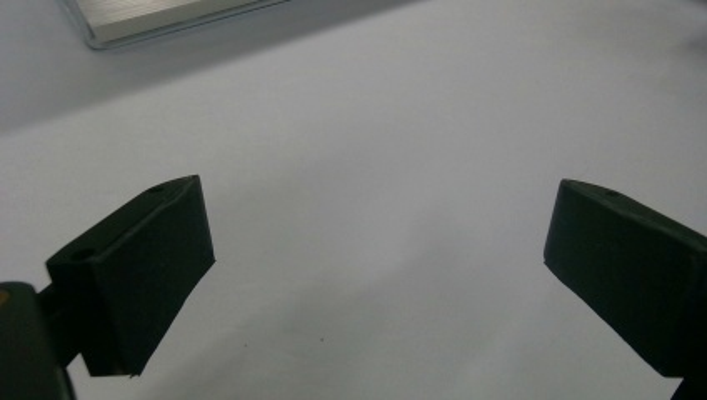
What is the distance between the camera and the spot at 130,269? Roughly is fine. The camera sees the spot at 130,269 at a depth of 7 cm.
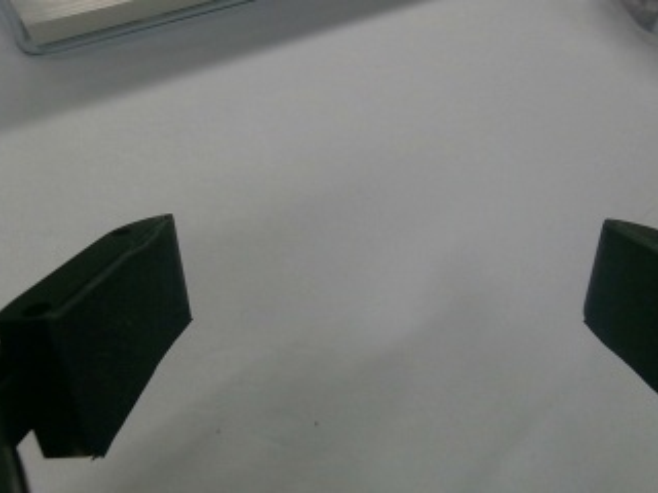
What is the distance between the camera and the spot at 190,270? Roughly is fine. The camera sees the spot at 190,270 at a depth of 15 cm.
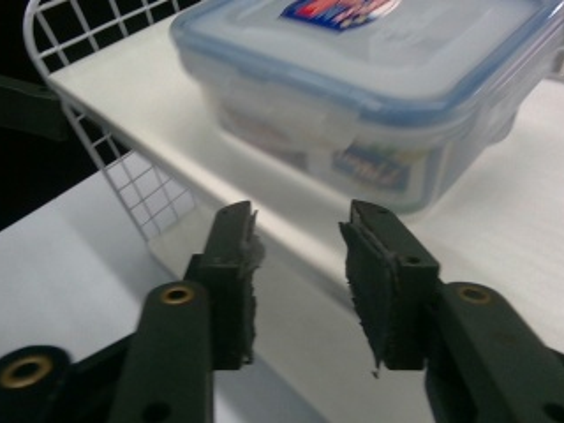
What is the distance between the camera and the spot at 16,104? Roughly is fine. The camera sees the spot at 16,104 at a depth of 18 cm.
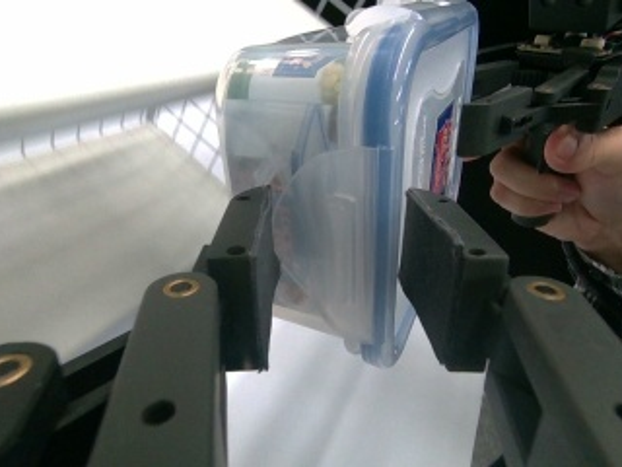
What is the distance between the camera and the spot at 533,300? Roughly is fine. The camera sees the spot at 533,300 at a depth of 7 cm.
